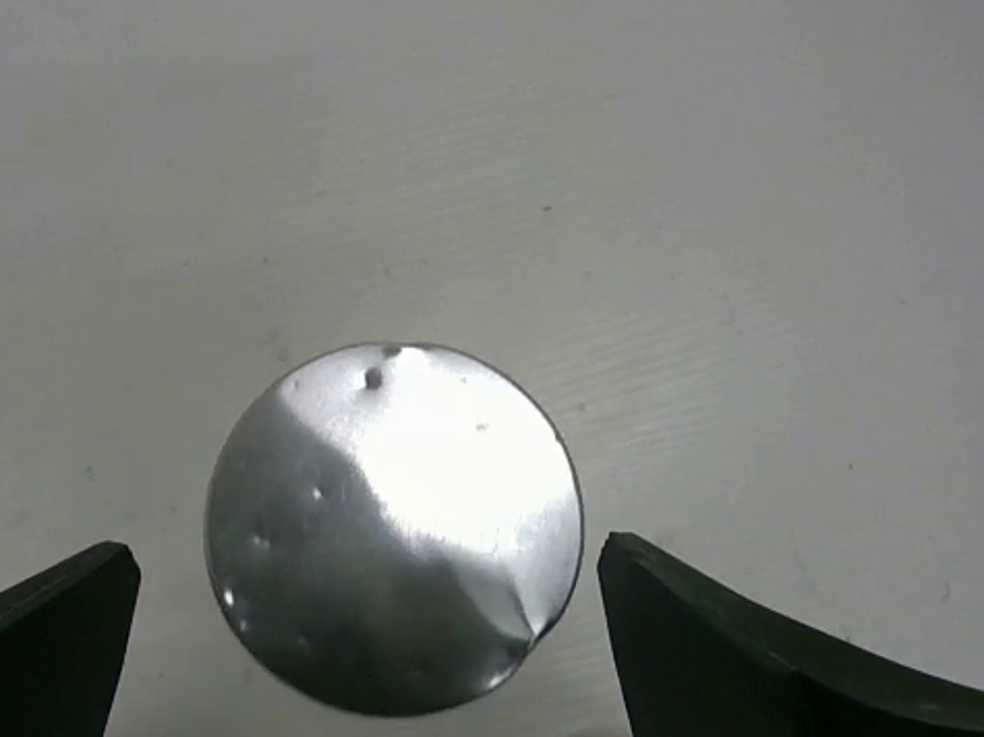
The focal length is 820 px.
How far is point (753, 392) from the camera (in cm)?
27.7
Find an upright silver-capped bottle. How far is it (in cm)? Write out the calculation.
Location: (394, 528)
Edges: (206, 531), (583, 531)
Size in pixels = 583 - 206 = 377 px
True size ~ 5.7 cm
Distance from the camera = focal length * true size / size in pixels = 820 * 5.7 / 377 = 12.4 cm
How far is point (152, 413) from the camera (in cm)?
27.5
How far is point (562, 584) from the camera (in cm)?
12.1
